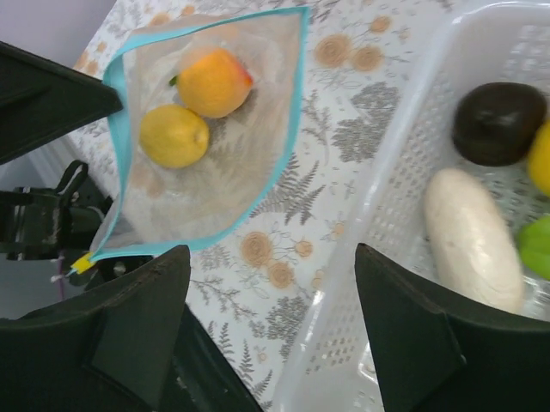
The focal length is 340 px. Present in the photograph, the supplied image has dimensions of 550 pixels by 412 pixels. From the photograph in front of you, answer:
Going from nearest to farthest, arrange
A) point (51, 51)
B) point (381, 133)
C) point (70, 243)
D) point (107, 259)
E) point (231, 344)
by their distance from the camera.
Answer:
point (381, 133) < point (231, 344) < point (70, 243) < point (107, 259) < point (51, 51)

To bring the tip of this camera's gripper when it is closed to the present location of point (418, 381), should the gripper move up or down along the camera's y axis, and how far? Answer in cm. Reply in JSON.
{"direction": "down", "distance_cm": 2.4}

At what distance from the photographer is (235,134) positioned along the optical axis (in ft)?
1.35

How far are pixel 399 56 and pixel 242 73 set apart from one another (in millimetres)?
166

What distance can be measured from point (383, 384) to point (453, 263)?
17.1 cm

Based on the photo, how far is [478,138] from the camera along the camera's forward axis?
0.826 feet

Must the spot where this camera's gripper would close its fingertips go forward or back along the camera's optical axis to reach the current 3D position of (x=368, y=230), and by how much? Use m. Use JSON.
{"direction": "forward", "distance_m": 0.084}

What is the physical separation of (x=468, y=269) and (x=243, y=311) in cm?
23.3

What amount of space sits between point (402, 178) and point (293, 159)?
0.15m

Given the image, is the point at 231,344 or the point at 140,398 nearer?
the point at 140,398

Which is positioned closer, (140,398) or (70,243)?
(140,398)

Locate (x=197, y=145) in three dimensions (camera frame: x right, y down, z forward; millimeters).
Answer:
(-91, -75, 396)

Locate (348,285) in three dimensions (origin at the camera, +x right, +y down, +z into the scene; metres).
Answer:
(0.052, 0.054, 0.241)

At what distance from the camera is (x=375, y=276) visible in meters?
0.12

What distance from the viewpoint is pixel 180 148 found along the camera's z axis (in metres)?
0.39

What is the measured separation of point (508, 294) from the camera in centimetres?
23.6

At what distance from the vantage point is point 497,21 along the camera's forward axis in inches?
8.74

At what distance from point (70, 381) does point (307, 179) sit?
0.32 m

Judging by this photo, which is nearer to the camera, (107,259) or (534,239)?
(534,239)

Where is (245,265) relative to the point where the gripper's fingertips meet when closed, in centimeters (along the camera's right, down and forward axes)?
(-3.3, 4.5, 23.6)

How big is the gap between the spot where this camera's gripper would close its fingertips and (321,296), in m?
0.10

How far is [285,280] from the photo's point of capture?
36.3cm

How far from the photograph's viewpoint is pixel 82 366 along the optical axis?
6.8 cm

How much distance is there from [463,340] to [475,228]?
215 millimetres

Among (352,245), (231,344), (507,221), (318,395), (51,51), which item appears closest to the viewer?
(352,245)

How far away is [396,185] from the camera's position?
0.24 m

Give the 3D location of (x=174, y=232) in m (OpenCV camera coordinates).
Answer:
(-0.129, 0.029, 0.433)
